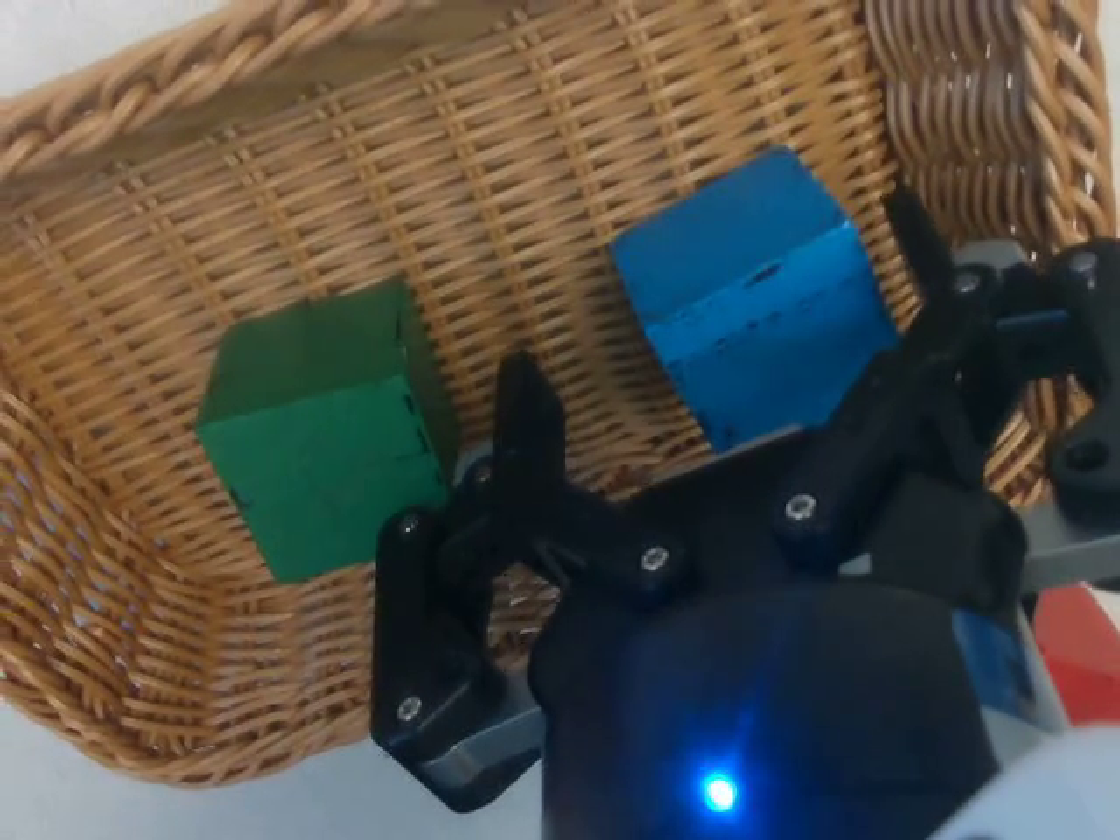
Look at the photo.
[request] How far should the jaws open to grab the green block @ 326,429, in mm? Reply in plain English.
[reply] The real-world width of the green block @ 326,429 is close to 64 millimetres.
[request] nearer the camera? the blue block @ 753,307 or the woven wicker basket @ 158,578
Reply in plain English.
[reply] Weighing the blue block @ 753,307 against the woven wicker basket @ 158,578 for camera distance, the nearer is the blue block.
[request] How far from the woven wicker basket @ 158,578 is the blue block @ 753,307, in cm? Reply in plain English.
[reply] The blue block @ 753,307 and the woven wicker basket @ 158,578 sit about 19.8 centimetres from each other.
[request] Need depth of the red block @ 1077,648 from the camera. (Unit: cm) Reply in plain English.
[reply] The camera sees the red block @ 1077,648 at a depth of 33.8 centimetres.
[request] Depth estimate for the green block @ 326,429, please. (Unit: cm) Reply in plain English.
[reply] The green block @ 326,429 has a depth from the camera of 24.4 centimetres.
